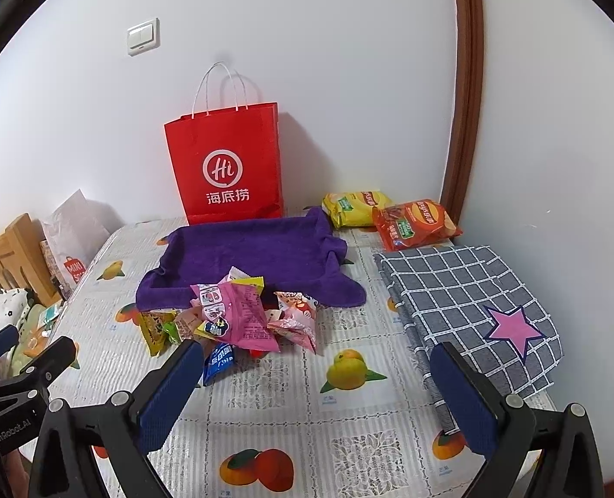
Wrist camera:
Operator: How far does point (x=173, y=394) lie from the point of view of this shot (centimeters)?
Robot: 7.5 cm
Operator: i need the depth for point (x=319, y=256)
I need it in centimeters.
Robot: 50.4 cm
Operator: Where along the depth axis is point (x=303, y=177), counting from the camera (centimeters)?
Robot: 66.6 cm
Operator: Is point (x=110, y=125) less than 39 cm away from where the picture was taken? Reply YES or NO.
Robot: NO
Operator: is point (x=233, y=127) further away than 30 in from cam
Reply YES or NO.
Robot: NO
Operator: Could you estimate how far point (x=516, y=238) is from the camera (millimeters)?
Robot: 470 mm
